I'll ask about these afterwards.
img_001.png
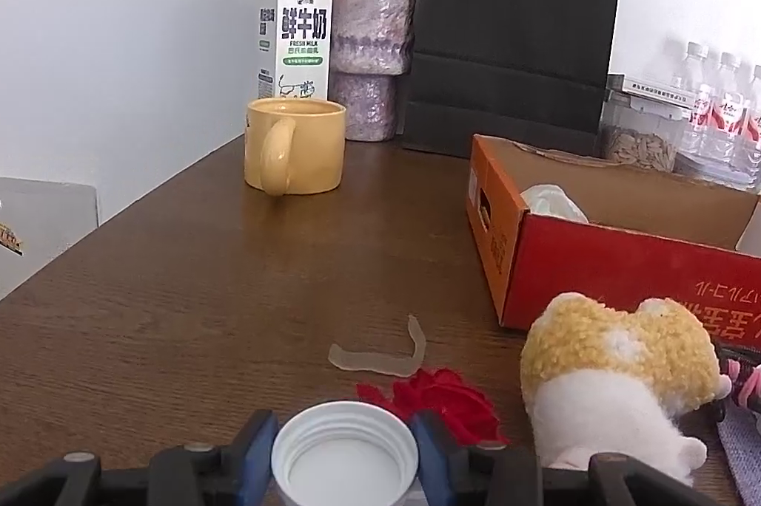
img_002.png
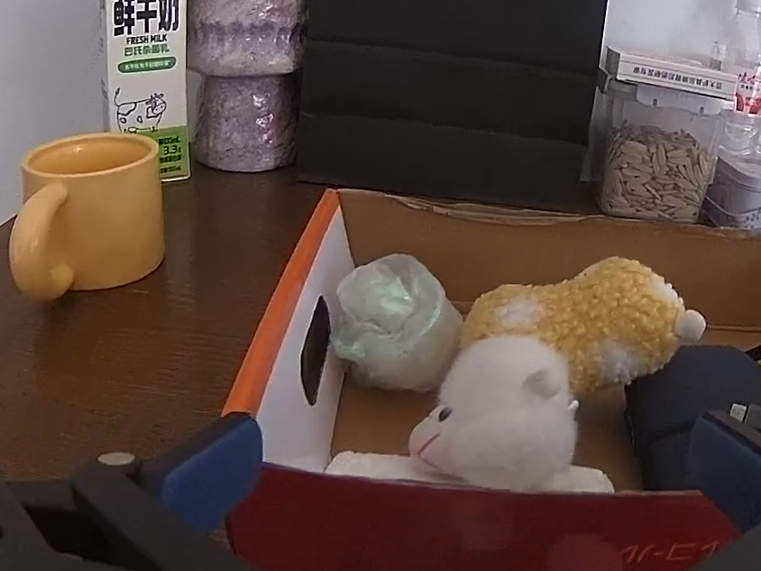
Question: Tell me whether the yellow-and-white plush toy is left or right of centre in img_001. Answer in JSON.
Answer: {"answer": "right"}

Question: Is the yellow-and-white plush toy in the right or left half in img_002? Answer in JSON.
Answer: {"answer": "right"}

